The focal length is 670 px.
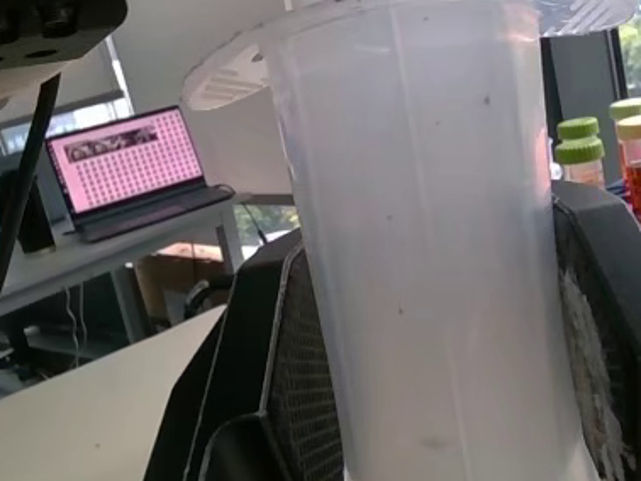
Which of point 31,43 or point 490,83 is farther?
point 31,43

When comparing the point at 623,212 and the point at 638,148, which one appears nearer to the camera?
the point at 623,212

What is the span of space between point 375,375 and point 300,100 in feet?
0.112

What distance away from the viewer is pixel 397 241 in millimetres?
76

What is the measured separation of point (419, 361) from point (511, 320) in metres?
0.012

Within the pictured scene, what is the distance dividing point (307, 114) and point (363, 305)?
0.023 metres

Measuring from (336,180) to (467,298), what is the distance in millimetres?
20

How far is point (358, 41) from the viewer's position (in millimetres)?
71

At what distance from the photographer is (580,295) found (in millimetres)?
77

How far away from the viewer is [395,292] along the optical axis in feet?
0.255

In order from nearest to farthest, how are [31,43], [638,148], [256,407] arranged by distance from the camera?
[256,407] < [31,43] < [638,148]

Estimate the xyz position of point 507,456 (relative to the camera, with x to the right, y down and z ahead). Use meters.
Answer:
(0.023, 0.026, 0.082)

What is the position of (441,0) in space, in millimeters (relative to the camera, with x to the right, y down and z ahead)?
(13, -25, 69)

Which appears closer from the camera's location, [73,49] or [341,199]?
[341,199]

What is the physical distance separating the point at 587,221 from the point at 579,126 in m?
0.452

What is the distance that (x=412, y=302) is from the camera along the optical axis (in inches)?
3.04

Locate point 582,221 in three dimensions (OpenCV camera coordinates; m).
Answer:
(0.031, -0.002, 0.077)

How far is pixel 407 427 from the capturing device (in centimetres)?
8.2

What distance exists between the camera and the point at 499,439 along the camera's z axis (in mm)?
81

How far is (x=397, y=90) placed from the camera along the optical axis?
0.236 feet

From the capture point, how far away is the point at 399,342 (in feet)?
0.260

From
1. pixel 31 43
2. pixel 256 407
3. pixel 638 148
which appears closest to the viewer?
pixel 256 407
